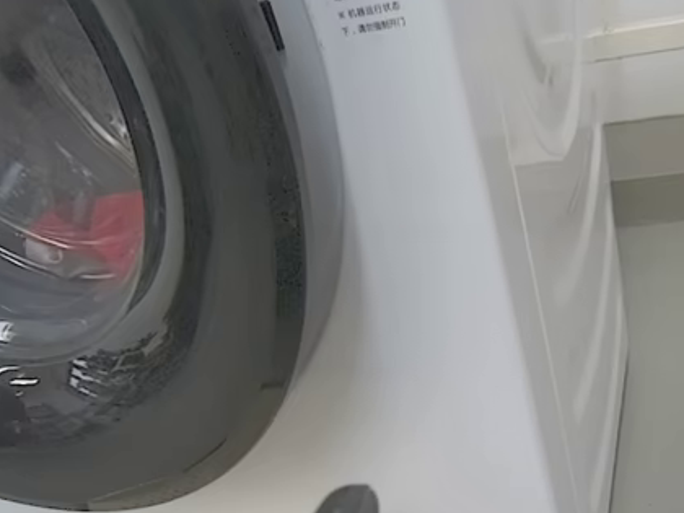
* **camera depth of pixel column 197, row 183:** 368 mm
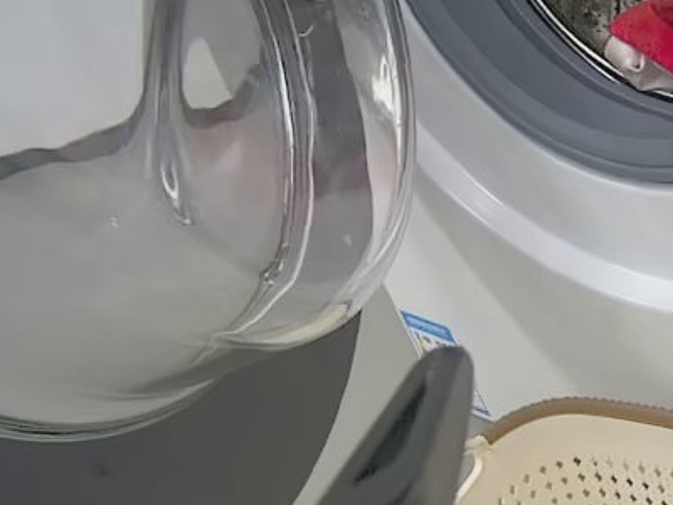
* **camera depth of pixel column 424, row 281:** 667 mm
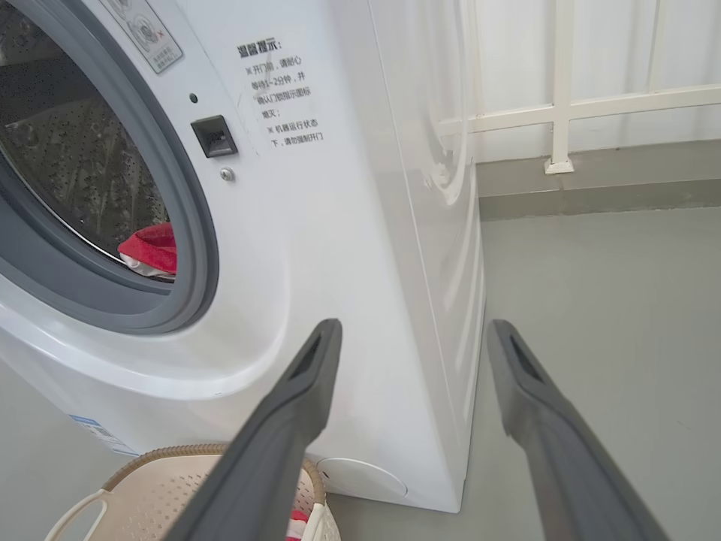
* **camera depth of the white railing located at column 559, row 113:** 833 mm
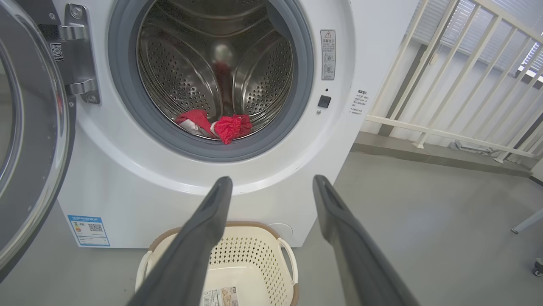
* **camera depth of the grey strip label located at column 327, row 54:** 347 mm
